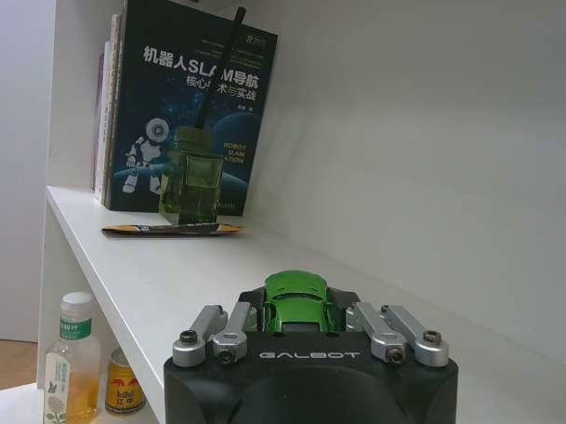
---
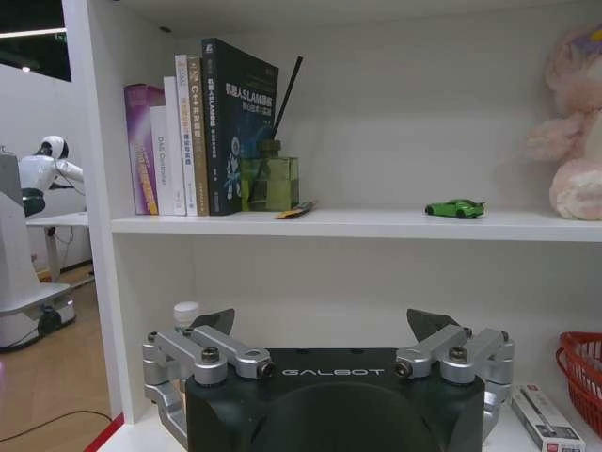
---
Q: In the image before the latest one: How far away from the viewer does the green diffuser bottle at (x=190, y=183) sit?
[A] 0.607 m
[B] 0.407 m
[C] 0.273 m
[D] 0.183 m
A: B
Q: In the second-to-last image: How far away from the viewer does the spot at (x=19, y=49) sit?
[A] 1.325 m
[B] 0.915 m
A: A
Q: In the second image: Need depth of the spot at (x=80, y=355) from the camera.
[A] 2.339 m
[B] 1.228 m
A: A
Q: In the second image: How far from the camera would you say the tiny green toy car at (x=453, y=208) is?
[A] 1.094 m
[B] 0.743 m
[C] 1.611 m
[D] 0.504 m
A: D
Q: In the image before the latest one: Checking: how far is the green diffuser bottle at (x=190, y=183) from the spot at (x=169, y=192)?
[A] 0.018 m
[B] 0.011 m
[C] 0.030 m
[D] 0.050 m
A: D
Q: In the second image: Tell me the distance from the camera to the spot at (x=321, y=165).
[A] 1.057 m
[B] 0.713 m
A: B
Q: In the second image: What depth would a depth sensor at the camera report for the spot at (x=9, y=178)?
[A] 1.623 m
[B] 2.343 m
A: B
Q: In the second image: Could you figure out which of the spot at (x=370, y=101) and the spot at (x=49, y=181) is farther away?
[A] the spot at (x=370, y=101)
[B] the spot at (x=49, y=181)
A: B
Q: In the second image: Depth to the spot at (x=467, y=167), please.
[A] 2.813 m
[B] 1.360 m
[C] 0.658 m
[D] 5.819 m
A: C
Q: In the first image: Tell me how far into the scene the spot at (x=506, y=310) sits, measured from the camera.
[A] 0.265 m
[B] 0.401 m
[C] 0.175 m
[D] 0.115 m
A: A
